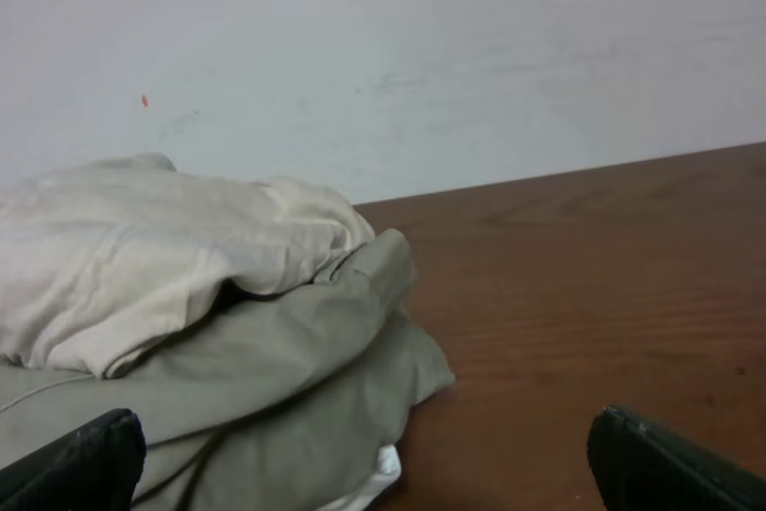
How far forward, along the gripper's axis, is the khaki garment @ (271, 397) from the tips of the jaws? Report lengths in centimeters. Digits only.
7.2
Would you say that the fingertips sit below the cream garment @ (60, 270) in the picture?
yes
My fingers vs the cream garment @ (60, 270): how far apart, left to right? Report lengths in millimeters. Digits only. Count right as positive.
-119
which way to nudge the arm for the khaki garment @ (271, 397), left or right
left
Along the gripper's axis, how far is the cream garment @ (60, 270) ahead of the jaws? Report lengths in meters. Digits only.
0.093
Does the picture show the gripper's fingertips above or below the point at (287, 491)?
above
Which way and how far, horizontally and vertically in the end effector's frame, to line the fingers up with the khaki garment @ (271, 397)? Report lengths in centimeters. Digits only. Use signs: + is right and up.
[-3.7, -5.6]
